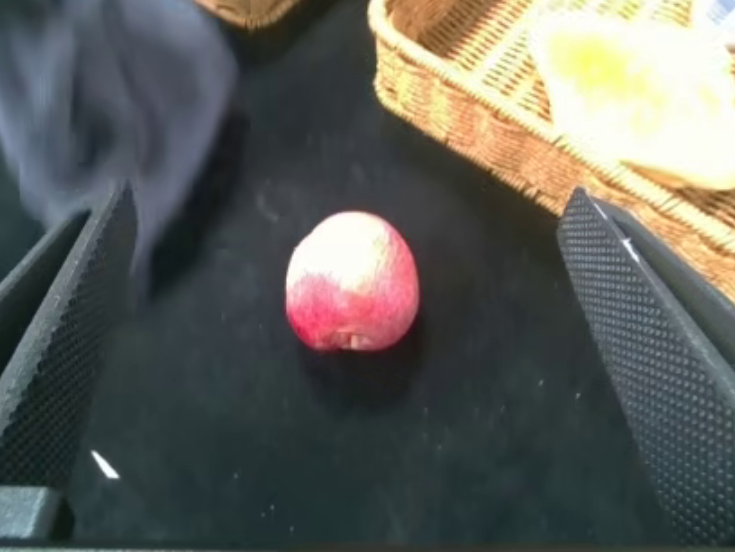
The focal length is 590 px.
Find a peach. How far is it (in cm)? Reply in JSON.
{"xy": [352, 280], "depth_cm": 27.5}
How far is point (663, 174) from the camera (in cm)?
27.8
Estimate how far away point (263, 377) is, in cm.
32.8
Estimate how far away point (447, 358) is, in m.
0.316
